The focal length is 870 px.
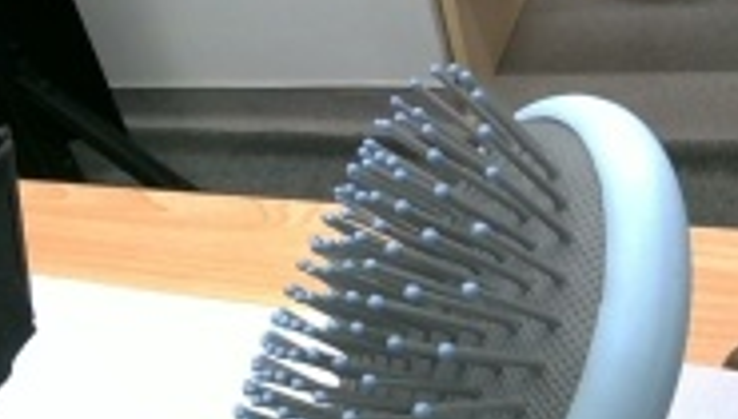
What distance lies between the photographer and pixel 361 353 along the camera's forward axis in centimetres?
12.3

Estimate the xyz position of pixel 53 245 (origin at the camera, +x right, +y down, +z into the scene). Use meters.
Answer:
(-0.185, 0.021, 0.509)

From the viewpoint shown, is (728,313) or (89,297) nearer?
(728,313)

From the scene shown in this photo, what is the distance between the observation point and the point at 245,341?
0.392 meters

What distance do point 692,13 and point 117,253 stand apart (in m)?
1.452

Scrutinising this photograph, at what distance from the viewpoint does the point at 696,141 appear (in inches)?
54.18

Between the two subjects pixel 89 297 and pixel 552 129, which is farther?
pixel 89 297

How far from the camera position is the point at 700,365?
12.90 inches

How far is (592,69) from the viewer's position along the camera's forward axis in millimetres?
1594

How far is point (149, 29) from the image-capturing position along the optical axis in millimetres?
1666

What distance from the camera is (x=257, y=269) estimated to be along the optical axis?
0.450 meters

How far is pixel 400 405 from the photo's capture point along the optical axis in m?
0.116

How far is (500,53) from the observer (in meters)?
1.683

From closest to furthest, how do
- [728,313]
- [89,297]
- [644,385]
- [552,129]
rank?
1. [644,385]
2. [552,129]
3. [728,313]
4. [89,297]

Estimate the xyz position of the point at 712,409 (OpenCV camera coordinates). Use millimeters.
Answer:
(118, 68, 313)

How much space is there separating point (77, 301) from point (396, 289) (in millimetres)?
353

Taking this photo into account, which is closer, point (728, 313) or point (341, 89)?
point (728, 313)

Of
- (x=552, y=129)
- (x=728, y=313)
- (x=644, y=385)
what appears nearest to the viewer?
(x=644, y=385)

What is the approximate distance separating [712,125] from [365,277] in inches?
54.94

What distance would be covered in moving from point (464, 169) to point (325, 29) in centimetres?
145.8

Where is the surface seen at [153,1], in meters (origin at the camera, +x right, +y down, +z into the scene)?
(-0.413, -0.397, 1.617)
